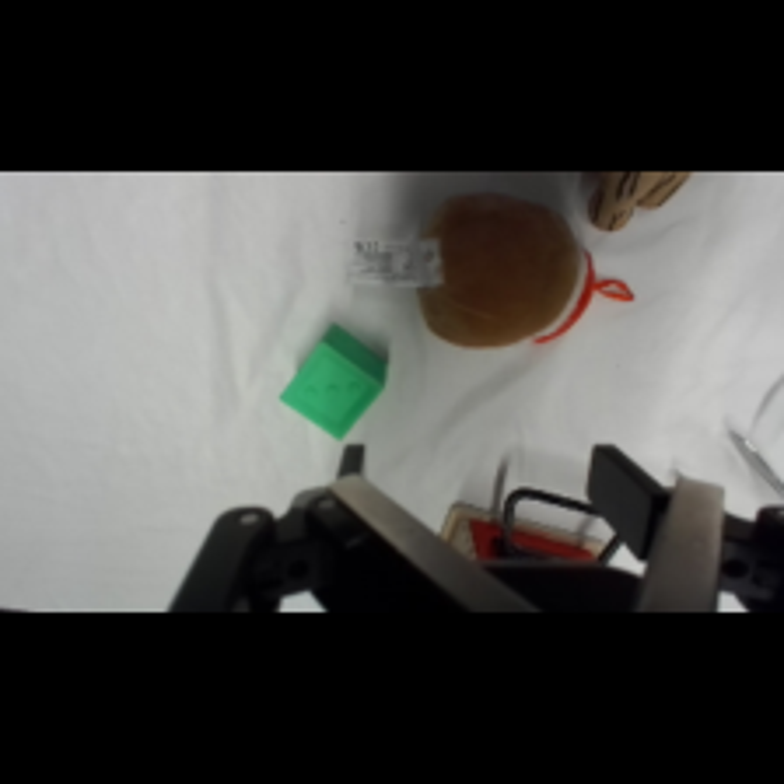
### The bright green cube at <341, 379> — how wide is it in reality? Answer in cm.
Around 5.2 cm across.

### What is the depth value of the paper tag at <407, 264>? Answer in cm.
Somewhere near 25.0 cm.

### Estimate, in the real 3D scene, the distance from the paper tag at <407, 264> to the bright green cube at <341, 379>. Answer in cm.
Just about 9.5 cm.

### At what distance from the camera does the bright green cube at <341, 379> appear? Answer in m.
The camera is 0.301 m from the bright green cube at <341, 379>.

